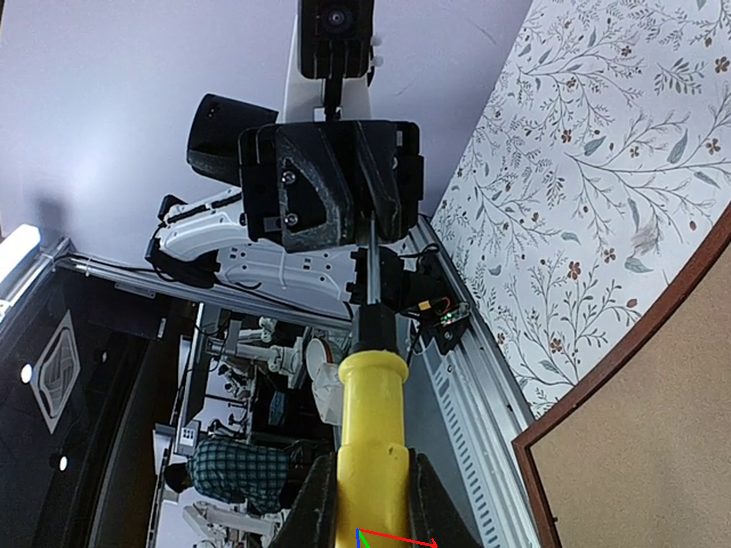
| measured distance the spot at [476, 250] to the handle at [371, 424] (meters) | 0.484 |
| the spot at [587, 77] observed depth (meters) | 0.367 |
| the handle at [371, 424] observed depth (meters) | 0.085 |
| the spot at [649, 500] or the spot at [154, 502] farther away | spot at [154, 502] |
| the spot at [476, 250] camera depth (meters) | 0.539 |
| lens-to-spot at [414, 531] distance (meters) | 0.064 |
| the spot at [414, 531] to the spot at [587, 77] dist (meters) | 0.482 |
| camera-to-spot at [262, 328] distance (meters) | 1.383 |
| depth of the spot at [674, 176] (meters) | 0.251 |
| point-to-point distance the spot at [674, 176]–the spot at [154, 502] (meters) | 4.802 |
